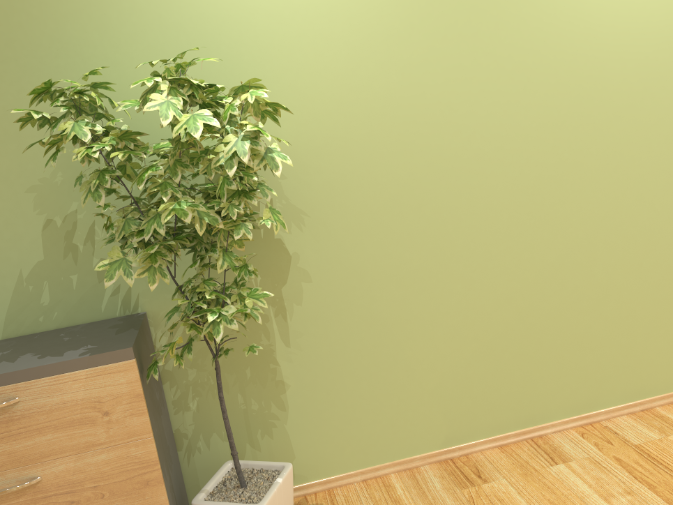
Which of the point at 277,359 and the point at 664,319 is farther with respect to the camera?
the point at 664,319

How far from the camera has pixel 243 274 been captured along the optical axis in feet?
6.91

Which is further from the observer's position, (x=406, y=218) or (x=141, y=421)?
(x=406, y=218)

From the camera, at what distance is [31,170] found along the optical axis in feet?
7.67

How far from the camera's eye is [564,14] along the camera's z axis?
265 centimetres

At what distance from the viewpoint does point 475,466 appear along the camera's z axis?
9.17 ft

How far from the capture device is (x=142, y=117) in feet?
7.83

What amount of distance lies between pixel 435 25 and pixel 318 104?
1.92ft

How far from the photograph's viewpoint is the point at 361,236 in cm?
264

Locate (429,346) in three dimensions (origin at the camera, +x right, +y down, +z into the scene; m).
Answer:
(0.42, 0.42, 2.79)

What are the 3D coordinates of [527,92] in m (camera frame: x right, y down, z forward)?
(0.82, -0.69, 2.68)

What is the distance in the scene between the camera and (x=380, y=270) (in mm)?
2680

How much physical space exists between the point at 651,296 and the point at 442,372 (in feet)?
3.57

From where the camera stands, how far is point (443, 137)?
2.64 m

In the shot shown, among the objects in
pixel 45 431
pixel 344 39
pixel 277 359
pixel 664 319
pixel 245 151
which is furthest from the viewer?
pixel 664 319

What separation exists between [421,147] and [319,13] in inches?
26.8

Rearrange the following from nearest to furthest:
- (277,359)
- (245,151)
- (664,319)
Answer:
1. (245,151)
2. (277,359)
3. (664,319)

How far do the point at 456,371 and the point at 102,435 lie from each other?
1541 millimetres

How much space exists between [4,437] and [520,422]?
7.16ft

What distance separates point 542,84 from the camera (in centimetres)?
269

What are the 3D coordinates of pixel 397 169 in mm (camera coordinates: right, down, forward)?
(260, -350, 2622)

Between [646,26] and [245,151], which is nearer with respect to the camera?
[245,151]

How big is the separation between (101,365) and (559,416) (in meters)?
2.12
